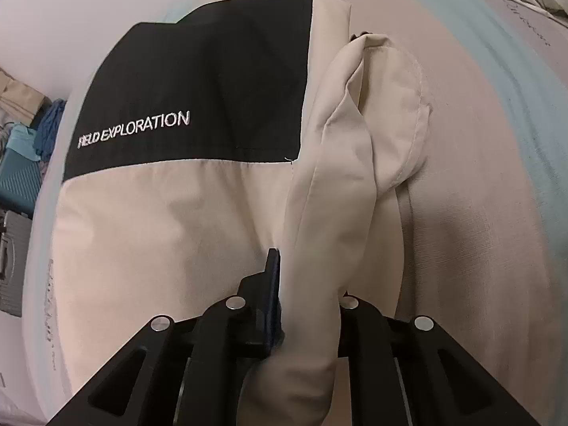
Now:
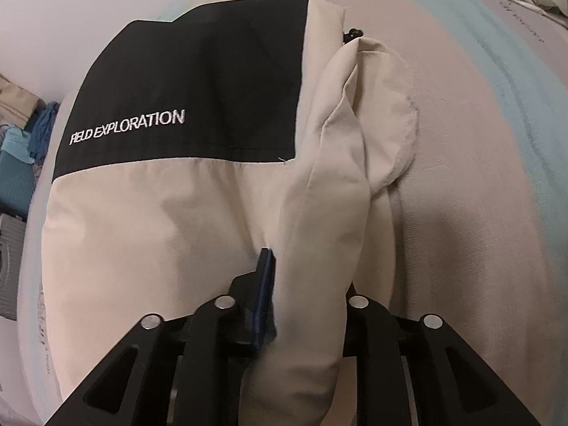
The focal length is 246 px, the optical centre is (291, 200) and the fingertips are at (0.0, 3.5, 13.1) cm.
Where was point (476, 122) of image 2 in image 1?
[480, 125]
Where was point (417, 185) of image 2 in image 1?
[425, 186]
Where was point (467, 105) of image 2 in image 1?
[471, 108]
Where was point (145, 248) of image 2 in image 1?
[152, 249]
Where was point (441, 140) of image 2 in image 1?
[447, 142]
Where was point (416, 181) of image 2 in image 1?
[424, 182]
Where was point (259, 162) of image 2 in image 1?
[266, 163]
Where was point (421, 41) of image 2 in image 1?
[426, 44]
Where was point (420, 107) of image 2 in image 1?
[430, 104]
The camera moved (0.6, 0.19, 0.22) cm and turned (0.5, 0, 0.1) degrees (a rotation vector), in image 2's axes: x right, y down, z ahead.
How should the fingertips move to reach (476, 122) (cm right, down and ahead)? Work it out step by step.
Same point in image 1: (480, 125)
Lens distortion: too large to triangulate
Depth by eye ≈ 13.9 cm
Right of the camera ≈ 14.0 cm
Down from the camera ≈ -5.9 cm
From the fingertips = (right, down, depth) - fingertips = (14.0, -5.9, 13.9) - (0.0, 3.5, 13.1) = (14.0, -9.4, 0.8) cm
Between the fingers? no
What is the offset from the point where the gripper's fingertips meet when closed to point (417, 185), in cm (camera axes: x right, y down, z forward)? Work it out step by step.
Same point in image 1: (425, 186)
Lens distortion: too large to triangulate
Depth by eye ≈ 14.1 cm
Right of the camera ≈ 8.0 cm
Down from the camera ≈ -1.0 cm
From the fingertips = (right, down, depth) - fingertips = (8.0, -1.0, 14.1) - (0.0, 3.5, 13.1) = (8.0, -4.5, 1.0) cm
Between the fingers? no
